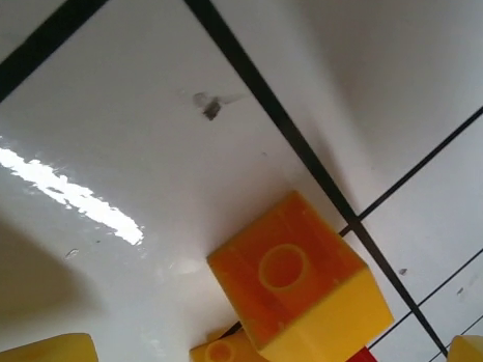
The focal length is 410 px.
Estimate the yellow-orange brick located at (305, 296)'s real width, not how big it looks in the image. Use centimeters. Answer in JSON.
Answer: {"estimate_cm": 3.2}
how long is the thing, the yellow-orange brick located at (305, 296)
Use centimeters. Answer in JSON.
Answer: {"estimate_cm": 4.7}
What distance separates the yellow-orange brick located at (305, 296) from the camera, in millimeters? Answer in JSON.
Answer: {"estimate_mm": 98}
